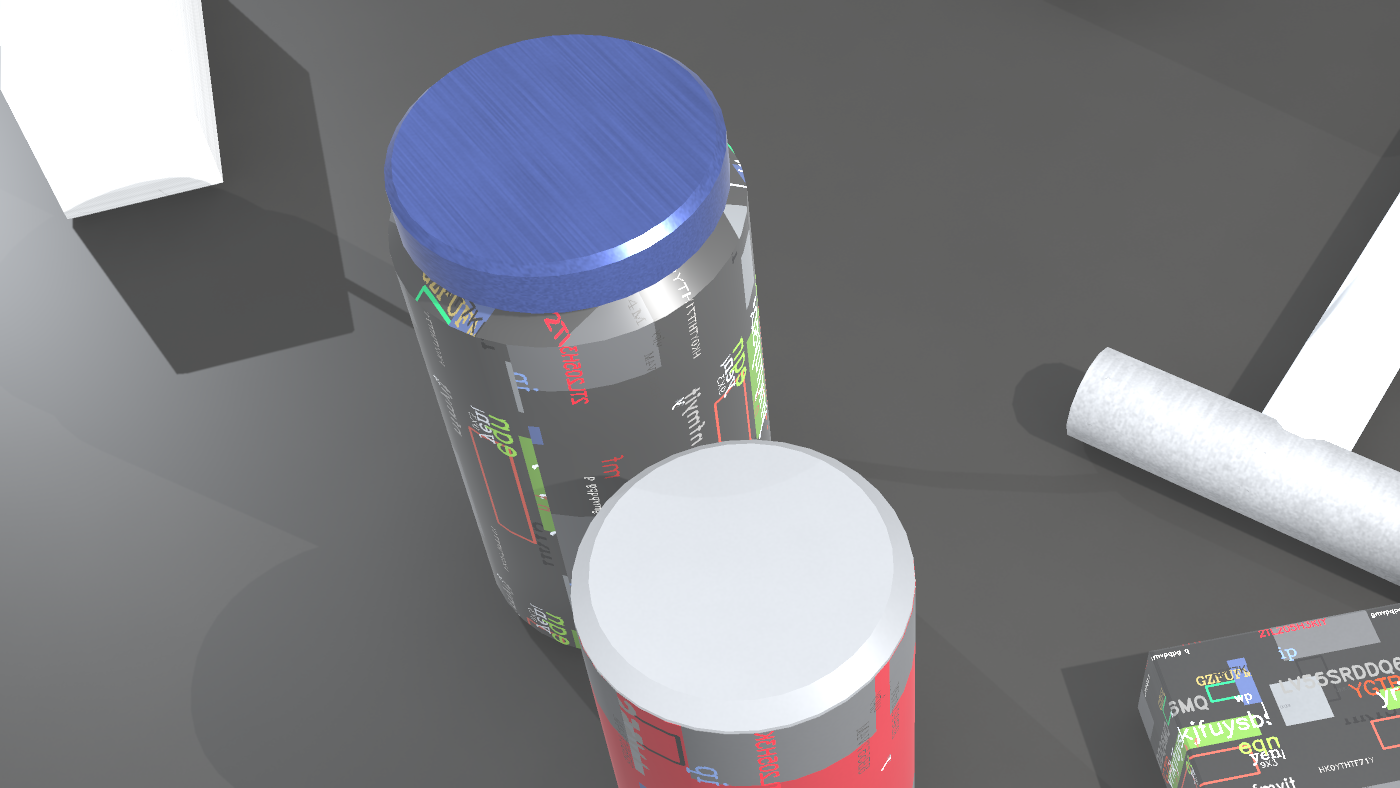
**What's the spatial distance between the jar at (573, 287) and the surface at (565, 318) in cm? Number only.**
1.0

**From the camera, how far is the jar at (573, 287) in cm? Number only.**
36.5

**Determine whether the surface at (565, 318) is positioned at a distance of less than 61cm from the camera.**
yes

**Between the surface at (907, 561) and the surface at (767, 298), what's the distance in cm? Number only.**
21.4

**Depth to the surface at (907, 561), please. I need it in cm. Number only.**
34.5

